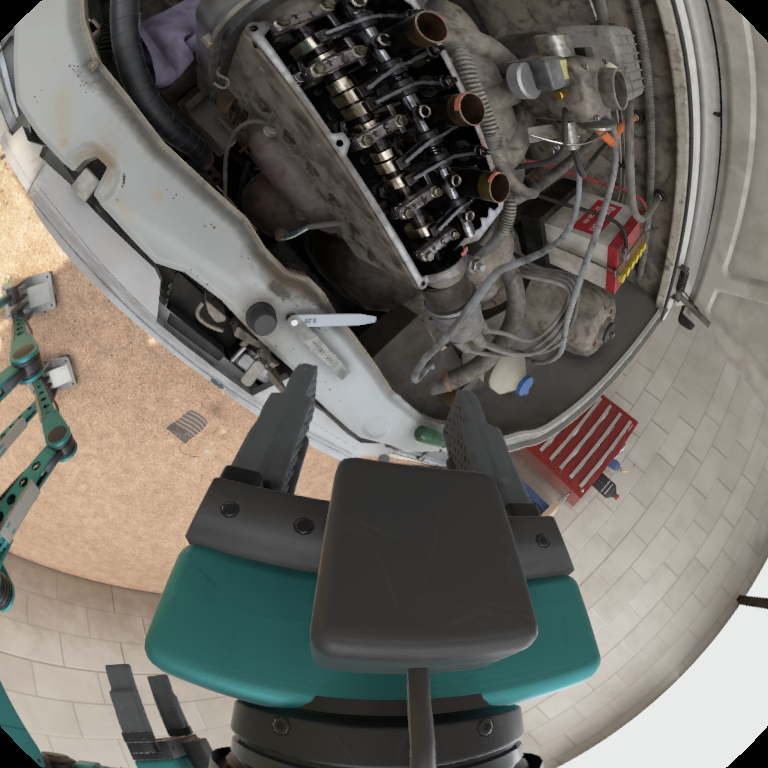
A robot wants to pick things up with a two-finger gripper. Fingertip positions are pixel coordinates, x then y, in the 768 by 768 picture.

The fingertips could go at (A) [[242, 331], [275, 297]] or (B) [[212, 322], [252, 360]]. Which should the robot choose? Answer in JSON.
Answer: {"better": "A", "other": "misses"}

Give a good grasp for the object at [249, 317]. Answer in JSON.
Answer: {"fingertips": [[238, 328], [283, 304]]}

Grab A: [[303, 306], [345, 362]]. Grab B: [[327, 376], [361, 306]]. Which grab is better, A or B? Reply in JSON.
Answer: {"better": "B", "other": "finger_hits_object"}

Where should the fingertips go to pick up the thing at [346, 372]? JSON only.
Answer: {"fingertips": [[311, 372], [342, 297]]}

